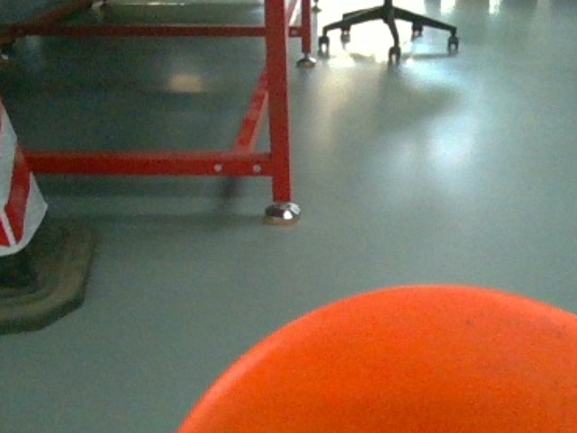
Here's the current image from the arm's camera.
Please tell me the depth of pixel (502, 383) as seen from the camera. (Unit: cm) Somewhere near 8.5 centimetres.
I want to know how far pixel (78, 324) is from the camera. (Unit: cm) It's roughly 109.4 centimetres from the lens.
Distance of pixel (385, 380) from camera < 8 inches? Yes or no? yes
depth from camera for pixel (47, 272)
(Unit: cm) Close to 118.2 centimetres.
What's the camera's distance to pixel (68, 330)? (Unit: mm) Looks like 1076 millimetres.
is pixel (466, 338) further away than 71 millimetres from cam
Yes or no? yes
